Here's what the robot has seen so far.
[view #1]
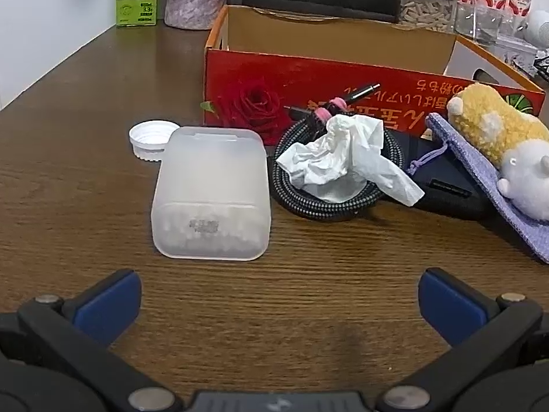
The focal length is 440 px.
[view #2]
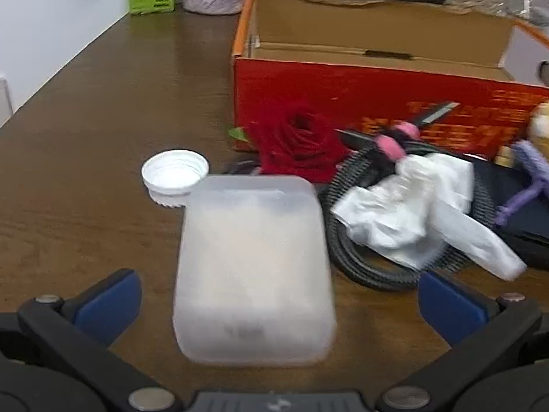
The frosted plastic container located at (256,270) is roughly 64 millimeters across.
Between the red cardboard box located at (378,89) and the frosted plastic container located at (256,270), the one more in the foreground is the frosted plastic container.
